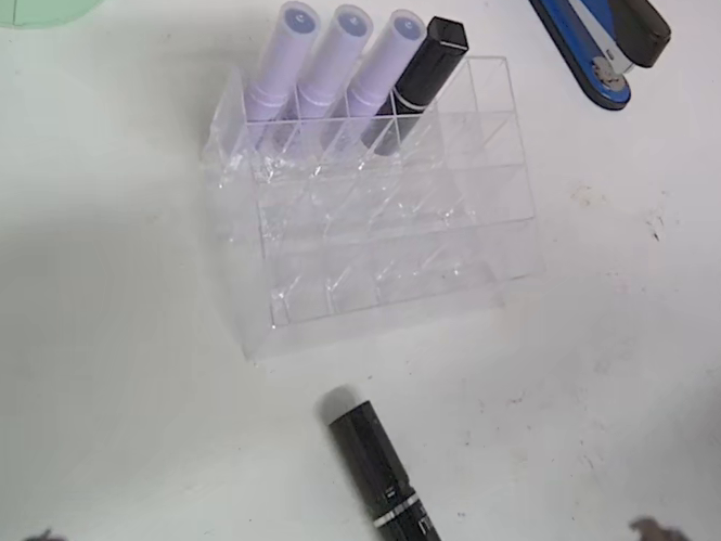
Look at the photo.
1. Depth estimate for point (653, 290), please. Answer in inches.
17.5 in
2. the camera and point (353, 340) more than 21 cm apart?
yes
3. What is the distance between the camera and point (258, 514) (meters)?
0.299 m
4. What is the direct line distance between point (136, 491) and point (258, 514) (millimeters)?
48 mm
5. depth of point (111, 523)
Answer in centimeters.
27.6 cm
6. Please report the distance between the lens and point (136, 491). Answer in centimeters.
28.4 cm
